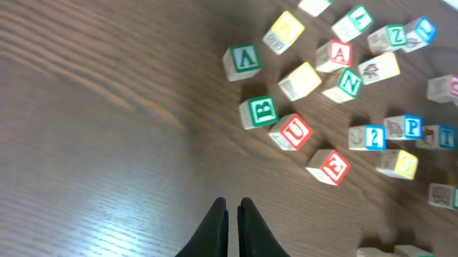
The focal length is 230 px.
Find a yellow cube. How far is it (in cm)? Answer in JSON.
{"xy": [398, 163], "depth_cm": 28.6}
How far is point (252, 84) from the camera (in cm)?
27.9
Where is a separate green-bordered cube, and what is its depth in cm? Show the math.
Location: (258, 109)
Endpoints: (241, 115), (275, 108)
Size in the image = sqrt((275 - 241)**2 + (115 - 108)**2) = 35 px
Real size ~ 3.8 cm
Distance from the camera = focal length * real size / size in the image = 230 * 3.8 / 35 = 25.0 cm
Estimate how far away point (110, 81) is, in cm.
24.0
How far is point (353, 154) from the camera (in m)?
0.307
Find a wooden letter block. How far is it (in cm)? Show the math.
Location: (291, 132)
Endpoints: (279, 145), (303, 121)
Size in the image = sqrt((303 - 279)**2 + (145 - 121)**2) = 34 px
Real size ~ 3.9 cm
Distance from the camera = focal length * real size / size in the image = 230 * 3.9 / 34 = 26.4 cm
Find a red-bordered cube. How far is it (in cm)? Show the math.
Location: (328, 167)
Endpoints: (318, 180), (338, 153)
Size in the image = sqrt((338 - 318)**2 + (180 - 153)**2) = 34 px
Real size ~ 4.1 cm
Distance from the camera = focal length * real size / size in the image = 230 * 4.1 / 34 = 27.7 cm
